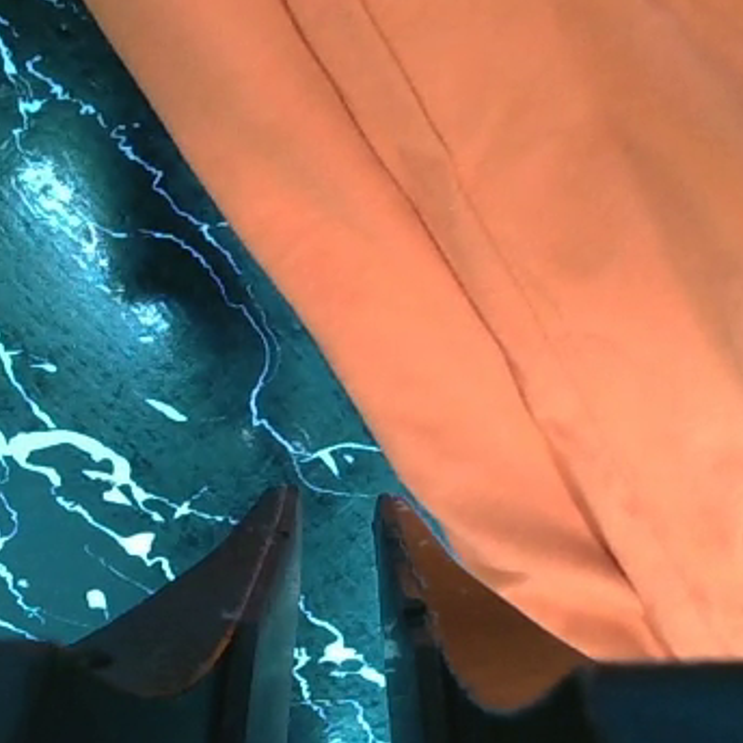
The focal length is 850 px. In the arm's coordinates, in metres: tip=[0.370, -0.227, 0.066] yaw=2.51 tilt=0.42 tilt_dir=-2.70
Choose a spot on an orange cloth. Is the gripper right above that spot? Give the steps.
Orange cloth: at (592, 160)
Where the gripper would land: (293, 380)
Error right in the picture ≈ 0.059 m
Error up in the picture ≈ 0.052 m
Picture right, in the arm's axes = (cos(yaw), sin(yaw)) = (cos(2.51), sin(2.51)) = (-0.807, 0.590)
Picture up, in the arm's axes = (-sin(yaw), cos(yaw)) = (-0.590, -0.807)
Move = error right × picture right + error up × picture up = 0.059 × (-0.807, 0.590) + 0.052 × (-0.590, -0.807) = (-0.078, -0.007) m
New position = tip + move = (0.370, -0.227) + (-0.078, -0.007) = (0.292, -0.234) m
Distance to move = √((-0.078)² + (-0.007)²) = 0.078 m
Lined up (within 0.02 m)? 0.078 ≥ 0.02, so no
